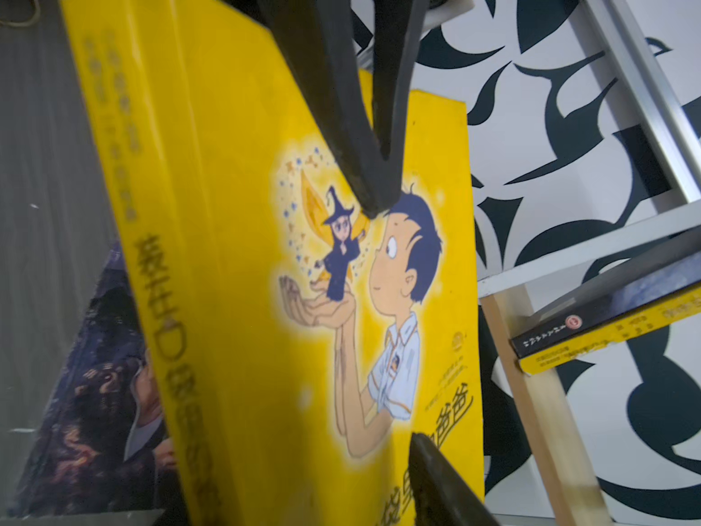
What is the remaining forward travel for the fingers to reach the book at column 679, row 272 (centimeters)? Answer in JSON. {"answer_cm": 9.1}
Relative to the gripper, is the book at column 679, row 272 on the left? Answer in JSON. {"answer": false}
